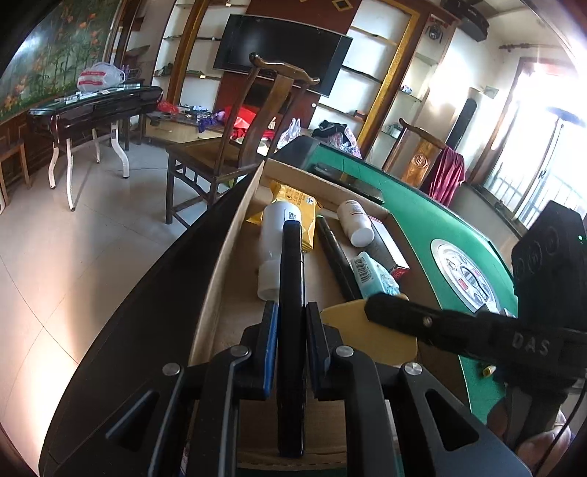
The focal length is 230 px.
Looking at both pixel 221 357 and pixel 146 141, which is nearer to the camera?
pixel 221 357

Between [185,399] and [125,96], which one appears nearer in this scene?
[185,399]

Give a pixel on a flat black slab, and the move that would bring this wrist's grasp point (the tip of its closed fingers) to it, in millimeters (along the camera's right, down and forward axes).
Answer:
(292, 279), offset (1, -17, -4)

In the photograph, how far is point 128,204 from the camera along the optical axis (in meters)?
1.201

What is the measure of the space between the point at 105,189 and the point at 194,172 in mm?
947

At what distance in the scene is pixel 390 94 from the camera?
1.598m

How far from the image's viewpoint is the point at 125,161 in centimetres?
130.0

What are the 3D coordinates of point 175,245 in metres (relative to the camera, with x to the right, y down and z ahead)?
(-0.104, -0.002, 0.183)

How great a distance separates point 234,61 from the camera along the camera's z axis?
5.227 ft

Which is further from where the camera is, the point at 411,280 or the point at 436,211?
the point at 436,211

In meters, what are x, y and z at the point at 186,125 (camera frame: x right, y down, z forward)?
(-1.014, -1.183, 1.783)

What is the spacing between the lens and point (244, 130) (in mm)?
1796

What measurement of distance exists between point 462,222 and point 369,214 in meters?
0.612

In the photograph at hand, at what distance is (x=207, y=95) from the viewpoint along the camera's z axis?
6.456 ft

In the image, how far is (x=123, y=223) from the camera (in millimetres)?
1081

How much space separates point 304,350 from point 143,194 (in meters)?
1.659

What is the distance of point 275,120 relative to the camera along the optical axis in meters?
2.039

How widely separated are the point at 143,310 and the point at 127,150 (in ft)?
8.014
